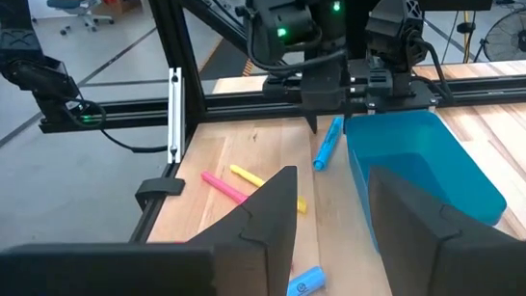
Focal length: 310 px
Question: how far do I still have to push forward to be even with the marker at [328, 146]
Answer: 328 mm

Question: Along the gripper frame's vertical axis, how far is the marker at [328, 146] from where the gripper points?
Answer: 137 mm down

